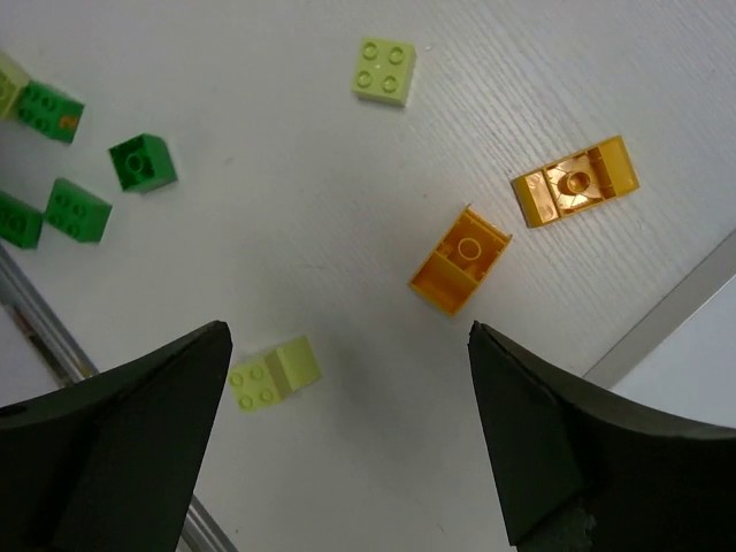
Q1. Suppose the translucent orange lego at (596, 175) stays put and the pale yellow-green lego at (18, 75) is blown toward it. Would the pale yellow-green lego at (18, 75) drift to the right in the photo?
[a] yes
[b] no
A1. a

Q2. If someone accidentally deleted half the image and the pale yellow-green lego at (18, 75) vanished, which half went, left or right?
[a] left
[b] right
A2. a

Q3. Turned upside down, would this picture show the translucent orange lego at (596, 175) on the gripper's left?
[a] no
[b] yes
A3. b

